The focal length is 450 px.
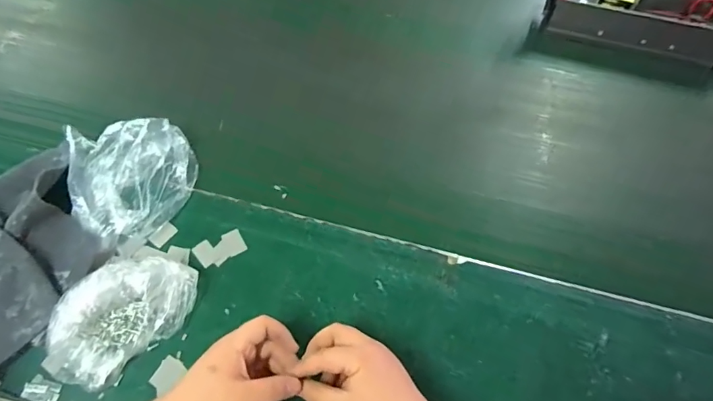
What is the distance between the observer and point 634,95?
1257mm

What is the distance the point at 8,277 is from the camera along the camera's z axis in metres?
0.47

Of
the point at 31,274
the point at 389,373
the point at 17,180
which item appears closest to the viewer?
the point at 389,373

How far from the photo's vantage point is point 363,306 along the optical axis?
509 millimetres

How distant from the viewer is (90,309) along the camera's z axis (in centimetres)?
44.7

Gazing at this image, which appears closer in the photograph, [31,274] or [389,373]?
[389,373]

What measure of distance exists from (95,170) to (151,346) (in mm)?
238

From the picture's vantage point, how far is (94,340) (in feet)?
1.48

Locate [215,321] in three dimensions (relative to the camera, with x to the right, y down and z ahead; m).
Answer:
(-0.158, 0.135, 0.492)

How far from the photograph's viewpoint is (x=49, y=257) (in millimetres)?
496

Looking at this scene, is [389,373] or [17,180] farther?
[17,180]

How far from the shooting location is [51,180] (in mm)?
546

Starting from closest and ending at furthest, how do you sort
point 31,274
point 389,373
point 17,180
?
point 389,373, point 31,274, point 17,180

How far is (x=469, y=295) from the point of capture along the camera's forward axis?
1.722ft

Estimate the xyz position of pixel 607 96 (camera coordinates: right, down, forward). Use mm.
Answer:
(645, -271, 1266)

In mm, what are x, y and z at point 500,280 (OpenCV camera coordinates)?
(161, 91, 542)

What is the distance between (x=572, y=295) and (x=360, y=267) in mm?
232

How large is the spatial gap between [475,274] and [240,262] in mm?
274

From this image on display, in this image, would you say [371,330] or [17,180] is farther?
[17,180]

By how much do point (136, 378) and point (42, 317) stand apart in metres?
0.13

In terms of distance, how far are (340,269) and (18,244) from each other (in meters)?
0.38

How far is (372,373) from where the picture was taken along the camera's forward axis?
0.40 m

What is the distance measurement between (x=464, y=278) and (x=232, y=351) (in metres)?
0.27
